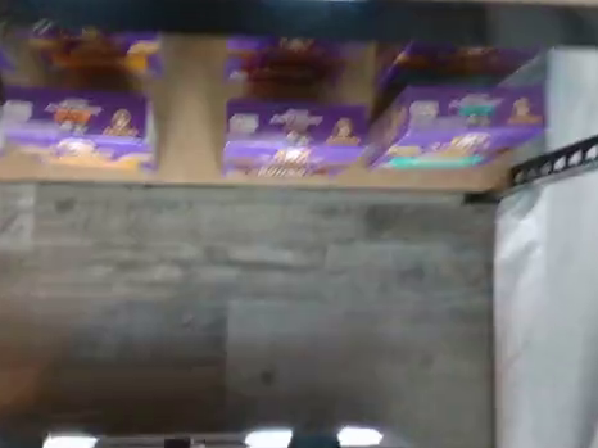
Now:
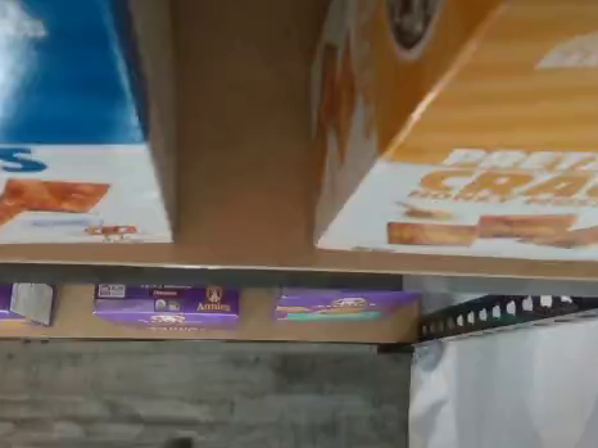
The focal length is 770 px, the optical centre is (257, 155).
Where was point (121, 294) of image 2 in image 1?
[252, 128]
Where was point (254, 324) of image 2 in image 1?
[353, 171]
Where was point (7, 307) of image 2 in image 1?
[142, 138]
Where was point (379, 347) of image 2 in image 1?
[466, 197]
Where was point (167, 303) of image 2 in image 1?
[298, 135]
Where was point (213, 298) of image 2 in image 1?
[342, 133]
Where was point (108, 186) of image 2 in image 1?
out of view
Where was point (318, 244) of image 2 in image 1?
out of view
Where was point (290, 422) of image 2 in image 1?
[379, 267]
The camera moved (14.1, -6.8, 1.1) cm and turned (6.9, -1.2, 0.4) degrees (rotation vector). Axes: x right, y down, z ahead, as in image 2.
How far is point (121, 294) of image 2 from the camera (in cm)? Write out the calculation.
Same point in image 1: (252, 128)
Lens distortion: small
Corrected for the turn = (252, 128) rotated by (-6.9, 1.2, -0.4) degrees = (268, 221)
Parallax in x = 268 - 121 = 147 px
Pixels from centre = 268 - 257 = 11 px
Depth = (focal length × move right - pixels from centre × move ahead) / parallax = (770 × 14.1 - 11 × 1.1) / 147 = (10857 - 12.1) / 147 = 10844.9 / 147 = 73.8 cm
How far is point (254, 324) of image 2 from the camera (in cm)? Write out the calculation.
Same point in image 1: (353, 171)
Lens distortion: small
Corrected for the turn = (353, 171) rotated by (-6.9, 1.2, -0.4) degrees = (371, 264)
Parallax in x = 371 - 254 = 117 px
Pixels from centre = 371 - 257 = 114 px
Depth = (focal length × move right - pixels from centre × move ahead) / parallax = (770 × 14.1 - 114 × 1.1) / 117 = (10857 - 125.4) / 117 = 10731.6 / 117 = 91.7 cm
